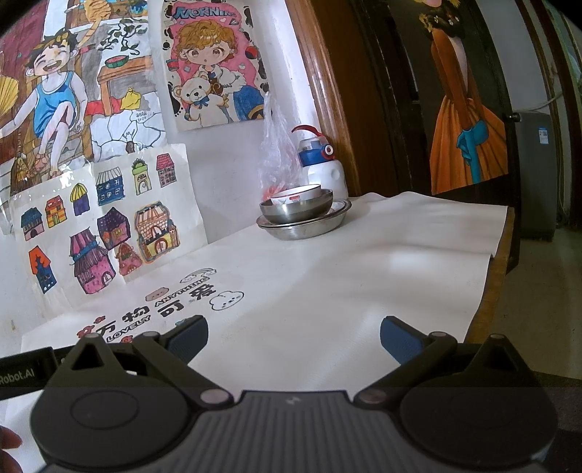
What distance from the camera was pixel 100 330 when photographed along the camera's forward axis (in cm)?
27.9

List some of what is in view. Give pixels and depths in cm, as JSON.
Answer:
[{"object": "plastic bag", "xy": [275, 156], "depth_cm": 52.9}, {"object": "small white bowl", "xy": [297, 195], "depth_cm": 42.0}, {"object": "white printed cloth", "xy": [327, 284], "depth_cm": 27.9}]

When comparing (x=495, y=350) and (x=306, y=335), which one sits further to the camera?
(x=306, y=335)

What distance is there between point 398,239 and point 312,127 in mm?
400

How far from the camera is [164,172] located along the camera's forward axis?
1.521 feet

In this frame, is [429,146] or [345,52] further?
[429,146]

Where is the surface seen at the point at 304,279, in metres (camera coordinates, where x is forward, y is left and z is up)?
(0.301, -0.011, -0.030)

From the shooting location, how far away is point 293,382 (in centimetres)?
16.5

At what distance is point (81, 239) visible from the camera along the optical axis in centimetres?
36.7

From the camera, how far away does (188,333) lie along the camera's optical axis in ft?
0.343

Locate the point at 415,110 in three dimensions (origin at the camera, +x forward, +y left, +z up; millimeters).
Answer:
(718, -389, 458)

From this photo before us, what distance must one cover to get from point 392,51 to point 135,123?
0.767 meters

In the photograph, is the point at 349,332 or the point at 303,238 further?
the point at 303,238

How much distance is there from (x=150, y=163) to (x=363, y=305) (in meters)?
0.452

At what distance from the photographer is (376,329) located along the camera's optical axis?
19.3 cm

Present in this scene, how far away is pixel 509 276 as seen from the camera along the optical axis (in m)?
1.138

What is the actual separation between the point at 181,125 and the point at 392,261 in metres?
0.468

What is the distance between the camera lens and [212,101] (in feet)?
1.657
